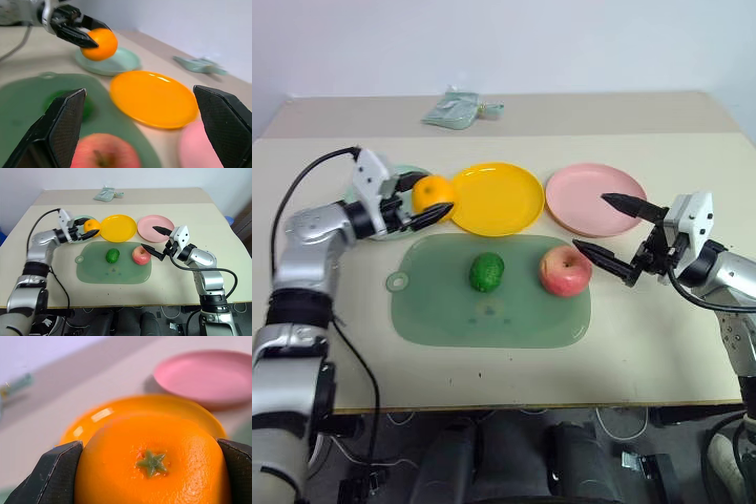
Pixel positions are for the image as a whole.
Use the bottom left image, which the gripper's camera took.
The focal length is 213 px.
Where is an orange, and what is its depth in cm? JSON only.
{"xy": [151, 481], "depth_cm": 7.5}
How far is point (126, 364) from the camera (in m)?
0.505
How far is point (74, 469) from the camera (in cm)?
8.6
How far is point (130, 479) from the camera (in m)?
0.075
